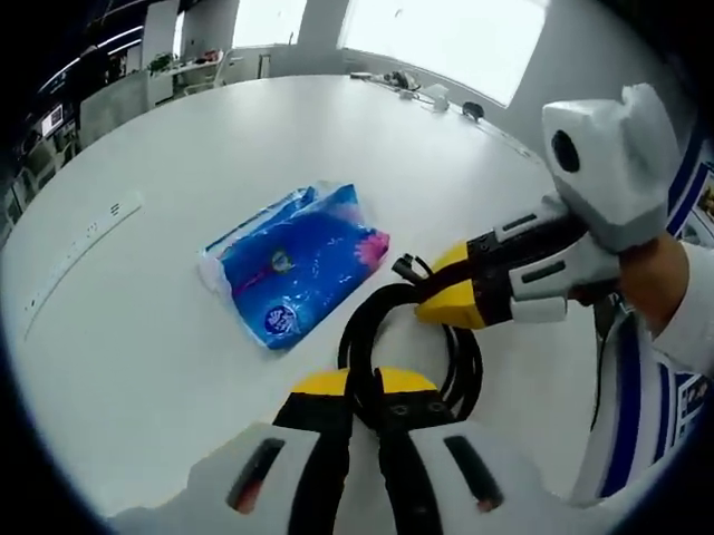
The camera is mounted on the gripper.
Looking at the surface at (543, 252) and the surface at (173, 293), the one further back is the surface at (173, 293).
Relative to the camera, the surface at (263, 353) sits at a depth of 131 millimeters.
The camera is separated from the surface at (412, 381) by 88 millimeters.
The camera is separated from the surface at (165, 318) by 121 millimeters.
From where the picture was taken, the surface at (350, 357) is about 133 millimeters away.
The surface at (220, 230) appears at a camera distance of 179 millimeters.
